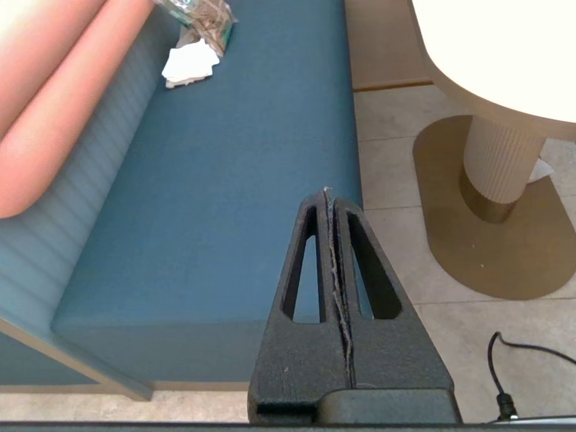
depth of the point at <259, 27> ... 1156 mm
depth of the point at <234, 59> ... 1063 mm
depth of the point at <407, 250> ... 1136 mm
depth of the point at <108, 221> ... 767 mm
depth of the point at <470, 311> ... 997 mm
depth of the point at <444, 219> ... 1178 mm
